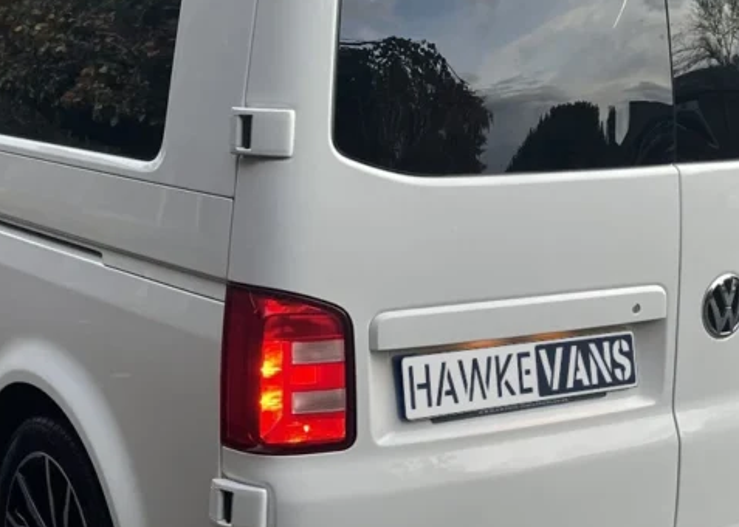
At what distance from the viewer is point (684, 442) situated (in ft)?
9.19

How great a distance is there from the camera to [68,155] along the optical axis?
2994mm

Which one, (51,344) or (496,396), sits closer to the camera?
(496,396)

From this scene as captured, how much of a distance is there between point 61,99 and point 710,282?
1485mm

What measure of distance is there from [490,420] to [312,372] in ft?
1.23

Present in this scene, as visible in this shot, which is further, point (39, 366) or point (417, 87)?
point (39, 366)

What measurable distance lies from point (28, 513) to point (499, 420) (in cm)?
130

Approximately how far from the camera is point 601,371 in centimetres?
270

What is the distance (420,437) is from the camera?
8.17 feet

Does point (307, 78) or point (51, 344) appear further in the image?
point (51, 344)

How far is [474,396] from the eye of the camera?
2.54 m

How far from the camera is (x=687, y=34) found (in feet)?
9.31

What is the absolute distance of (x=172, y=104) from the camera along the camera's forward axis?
105 inches

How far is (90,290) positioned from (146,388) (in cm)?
31

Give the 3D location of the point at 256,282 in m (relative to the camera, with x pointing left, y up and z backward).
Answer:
(0.20, -0.03, -2.39)

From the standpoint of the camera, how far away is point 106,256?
2.85 m

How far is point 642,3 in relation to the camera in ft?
9.08

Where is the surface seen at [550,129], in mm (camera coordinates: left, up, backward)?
(-351, 259, -2640)

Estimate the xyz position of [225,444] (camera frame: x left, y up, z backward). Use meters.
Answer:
(0.26, -0.33, -2.48)

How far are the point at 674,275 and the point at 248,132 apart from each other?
941mm

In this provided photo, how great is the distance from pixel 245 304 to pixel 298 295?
0.11 m
